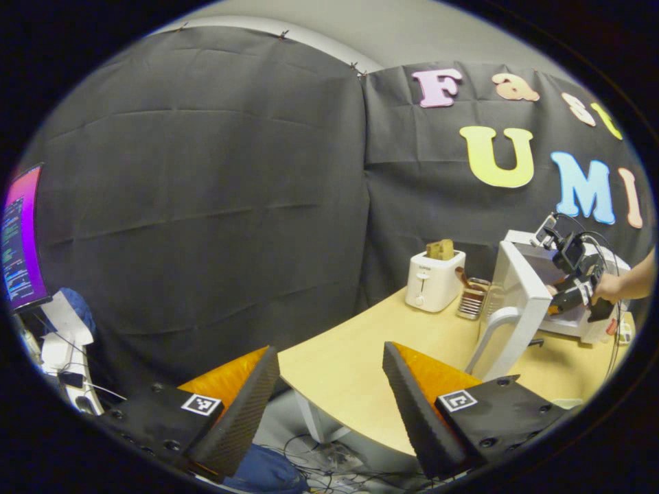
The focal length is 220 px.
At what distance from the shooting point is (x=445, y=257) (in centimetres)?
62.5

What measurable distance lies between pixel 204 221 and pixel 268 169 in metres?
0.291

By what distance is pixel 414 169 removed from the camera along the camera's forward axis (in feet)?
3.095

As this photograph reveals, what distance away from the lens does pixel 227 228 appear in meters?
0.620

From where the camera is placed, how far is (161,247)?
47.9 cm

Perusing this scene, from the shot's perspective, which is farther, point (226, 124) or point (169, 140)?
point (226, 124)

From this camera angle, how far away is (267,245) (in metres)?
0.728

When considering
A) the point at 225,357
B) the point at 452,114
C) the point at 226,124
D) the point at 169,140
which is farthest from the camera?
the point at 452,114

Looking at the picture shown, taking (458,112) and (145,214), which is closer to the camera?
(145,214)

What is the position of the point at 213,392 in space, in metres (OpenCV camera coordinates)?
(-0.055, 0.077, 0.070)

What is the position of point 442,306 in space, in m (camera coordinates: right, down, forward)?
(0.354, 0.209, 0.598)

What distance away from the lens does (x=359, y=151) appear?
0.998 m

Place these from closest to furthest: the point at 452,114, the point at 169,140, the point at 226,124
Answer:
the point at 169,140 < the point at 226,124 < the point at 452,114

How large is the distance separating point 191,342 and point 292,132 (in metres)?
0.916

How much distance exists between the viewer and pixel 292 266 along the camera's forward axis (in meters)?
0.814

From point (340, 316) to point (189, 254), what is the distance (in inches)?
30.92

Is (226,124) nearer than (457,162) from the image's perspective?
Yes

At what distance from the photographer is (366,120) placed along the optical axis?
103.4 cm

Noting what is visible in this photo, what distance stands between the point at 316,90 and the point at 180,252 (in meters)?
0.925

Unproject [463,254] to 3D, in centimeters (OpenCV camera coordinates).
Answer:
(47.7, 3.0, 67.9)

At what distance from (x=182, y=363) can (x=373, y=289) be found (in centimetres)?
104.7

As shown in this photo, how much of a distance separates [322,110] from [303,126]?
164 mm

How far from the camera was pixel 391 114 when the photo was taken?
94.8 cm
